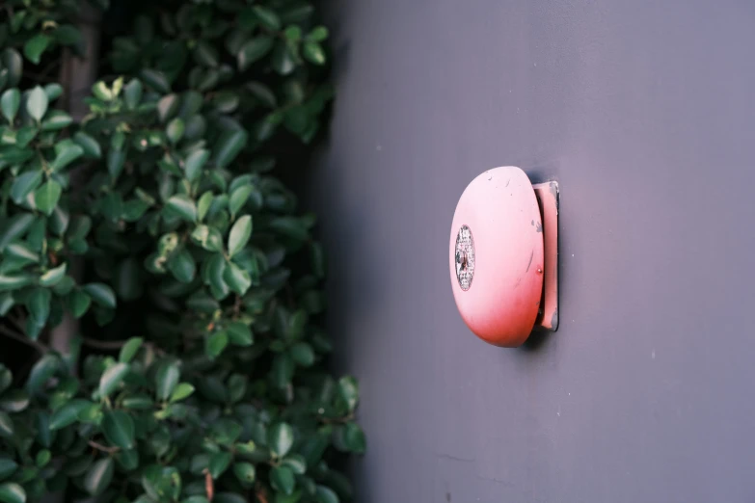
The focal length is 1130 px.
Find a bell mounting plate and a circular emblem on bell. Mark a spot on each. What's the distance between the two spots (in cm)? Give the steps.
Bell mounting plate: at (550, 254), depth ≈ 90.3 cm
Circular emblem on bell: at (465, 257), depth ≈ 95.1 cm
Difference in the image plane ≈ 6.4 cm
Depth difference = 95.1 - 90.3 = 4.8 cm
Total distance = √(difference in the image plane² + depth difference²) = √(6.4² + 4.8²) = 8.0 cm
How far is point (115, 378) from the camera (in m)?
1.262
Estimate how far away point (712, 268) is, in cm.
74.1
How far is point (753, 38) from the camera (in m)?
0.717
